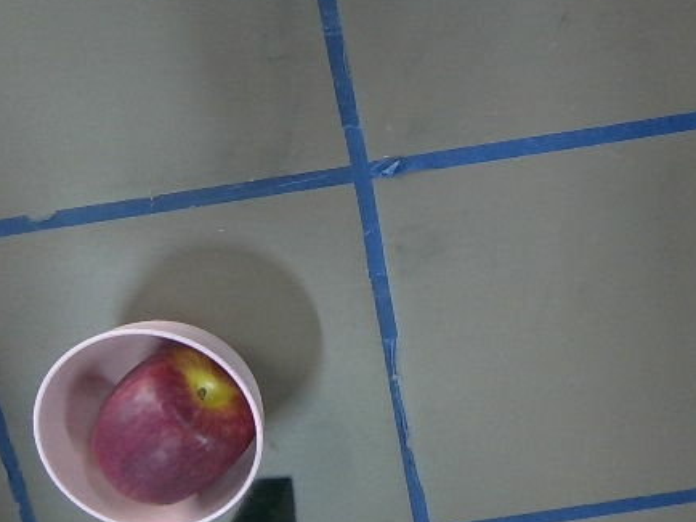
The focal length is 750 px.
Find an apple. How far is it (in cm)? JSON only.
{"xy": [175, 424], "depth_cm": 37.2}
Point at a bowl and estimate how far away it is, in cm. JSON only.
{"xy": [85, 373], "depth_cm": 40.5}
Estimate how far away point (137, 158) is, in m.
0.40
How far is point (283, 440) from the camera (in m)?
0.45
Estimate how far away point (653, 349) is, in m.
0.44
